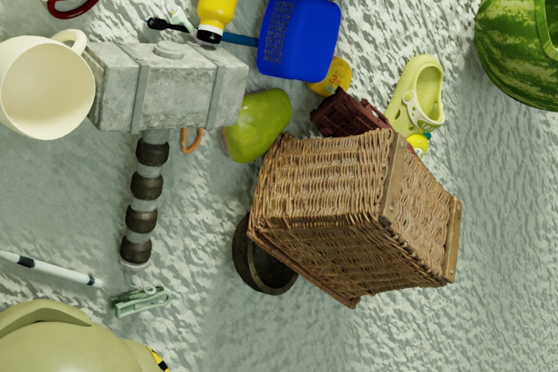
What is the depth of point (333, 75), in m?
0.952
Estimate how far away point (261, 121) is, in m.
0.884
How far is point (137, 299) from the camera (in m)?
0.881
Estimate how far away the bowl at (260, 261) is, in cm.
95.2
